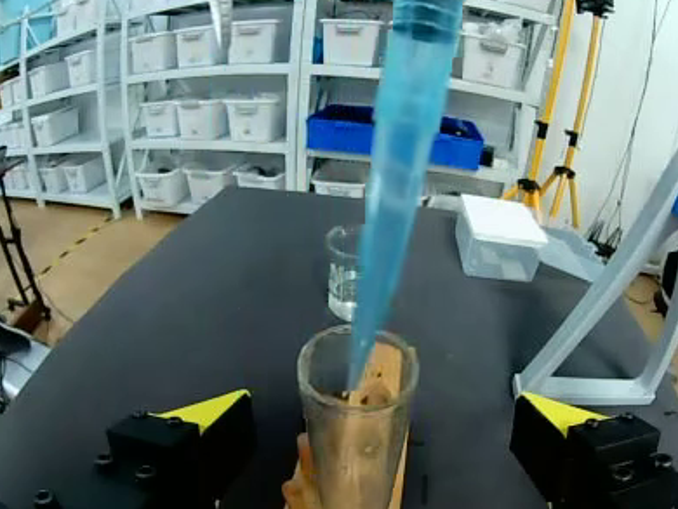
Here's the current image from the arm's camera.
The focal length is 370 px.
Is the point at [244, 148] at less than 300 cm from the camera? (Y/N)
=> Y
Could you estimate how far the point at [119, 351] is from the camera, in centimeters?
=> 32.0 cm
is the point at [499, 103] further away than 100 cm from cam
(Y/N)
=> Y
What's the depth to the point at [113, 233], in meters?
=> 2.116 m
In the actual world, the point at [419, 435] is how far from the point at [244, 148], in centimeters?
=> 183.3 cm
